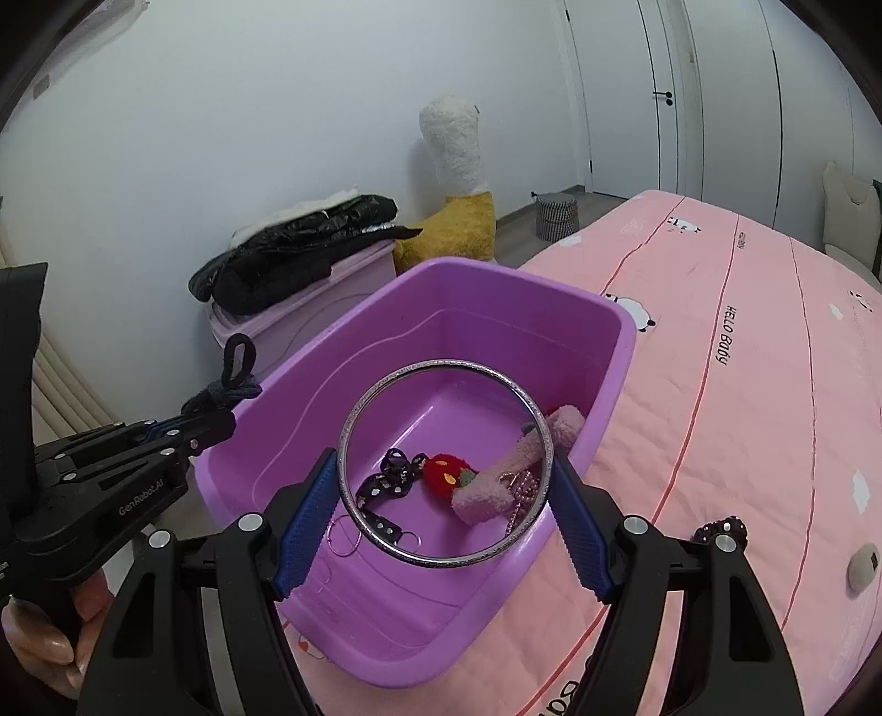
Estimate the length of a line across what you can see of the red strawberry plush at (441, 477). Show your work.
True span: about 4.7 cm
Opposite edges: (431, 490), (459, 458)
Span in pixels = sqrt((459 - 431)^2 + (490 - 458)^2) = 43 px
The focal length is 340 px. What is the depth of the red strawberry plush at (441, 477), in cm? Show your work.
Distance = focal length * true span / span in pixels = 340 * 4.7 / 43 = 37.2 cm
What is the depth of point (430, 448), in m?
0.42
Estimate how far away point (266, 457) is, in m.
0.28
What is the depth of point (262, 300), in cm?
85.3
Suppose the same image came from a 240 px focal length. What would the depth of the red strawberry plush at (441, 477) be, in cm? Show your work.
Distance = focal length * true span / span in pixels = 240 * 4.7 / 43 = 26.2 cm
